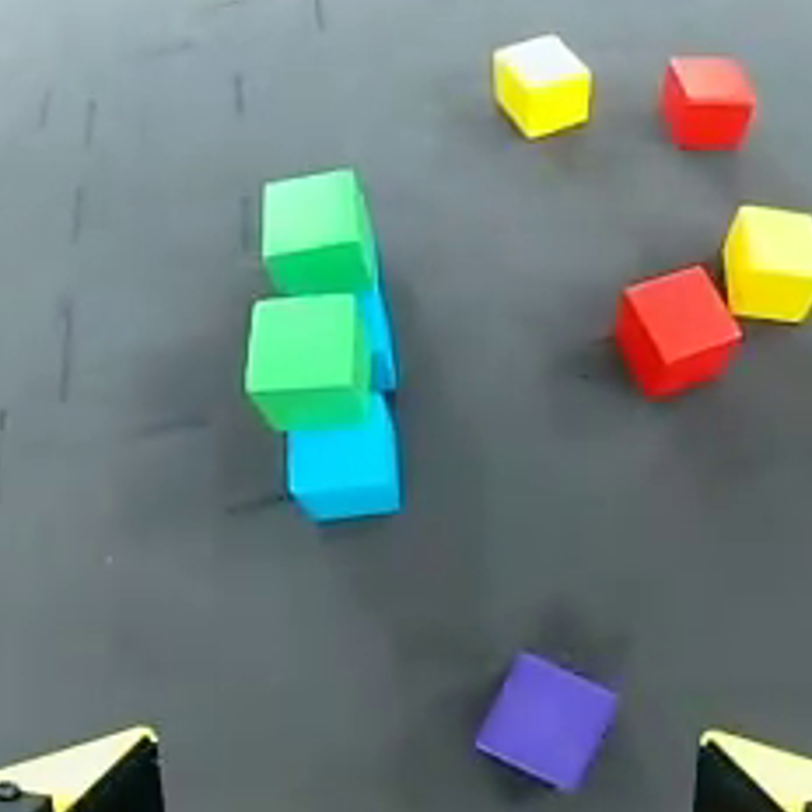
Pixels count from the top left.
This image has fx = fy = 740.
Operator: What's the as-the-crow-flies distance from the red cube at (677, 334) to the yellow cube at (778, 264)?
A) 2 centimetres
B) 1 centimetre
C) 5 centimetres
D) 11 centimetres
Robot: C
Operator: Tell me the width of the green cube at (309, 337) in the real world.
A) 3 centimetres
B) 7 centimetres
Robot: A
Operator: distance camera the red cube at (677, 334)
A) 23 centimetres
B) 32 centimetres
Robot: A
